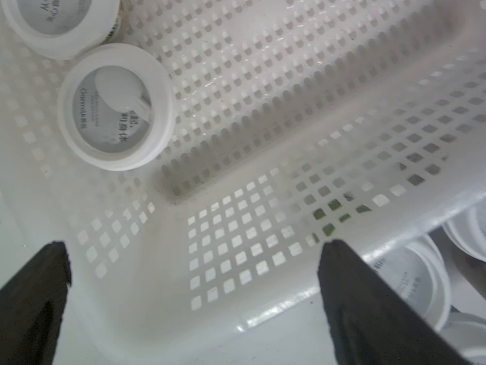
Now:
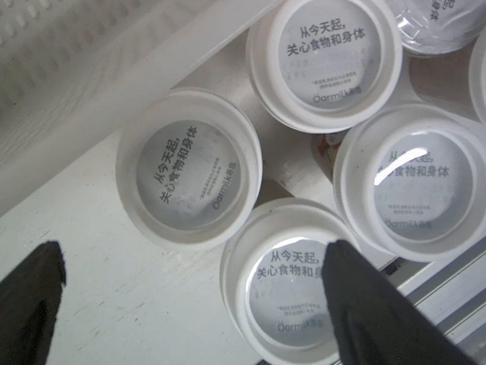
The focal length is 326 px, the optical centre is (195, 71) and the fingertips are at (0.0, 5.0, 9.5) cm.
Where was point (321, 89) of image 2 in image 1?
out of view
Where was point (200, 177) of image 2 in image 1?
[392, 285]
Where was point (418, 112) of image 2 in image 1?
out of view
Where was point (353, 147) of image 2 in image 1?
out of view
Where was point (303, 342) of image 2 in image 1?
out of view
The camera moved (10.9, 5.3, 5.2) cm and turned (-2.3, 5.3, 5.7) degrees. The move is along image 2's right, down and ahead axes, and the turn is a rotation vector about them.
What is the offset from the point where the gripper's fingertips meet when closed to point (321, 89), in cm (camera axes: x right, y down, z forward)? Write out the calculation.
Match in image 1: out of view, so can't triangulate
Depth by eye ≈ 15.7 cm
Right of the camera = (x - centre x) * depth / focal length = (321 - 195) * 15.7 / 326 = 6.1 cm
Down from the camera = (y - centre y) * depth / focal length = (89 - 71) * 15.7 / 326 = 0.9 cm
From the fingertips = (right, down, depth) - fingertips = (6.1, 0.9, 15.7) - (0.0, 5.0, 9.5) = (6.1, -4.1, 6.2) cm
Is that point where the fingertips would close? no
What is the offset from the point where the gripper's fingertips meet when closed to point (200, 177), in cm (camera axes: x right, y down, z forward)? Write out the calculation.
Match in image 1: (392, 285)
Lens distortion: small
With the camera's turn undone = (392, 285) rotated by (2.3, -5.3, -5.7) degrees = (367, 239)
Disparity in x = 367 - 200 = 167 px
Pixels from centre = 367 - 195 = 172 px
Depth = (focal length * move right - pixels from centre * move ahead) / disparity = (326 * 10.9 - 172 * 5.2) / 167 = (3553.4 - 894.4) / 167 = 2659 / 167 = 15.9 cm
Right of the camera ≈ 0.2 cm
Down from the camera ≈ 4.8 cm
From the fingertips = (right, down, depth) - fingertips = (0.2, 4.8, 15.9) - (0.0, 5.0, 9.5) = (0.2, -0.2, 6.4) cm
Is that point where the fingertips would close? no
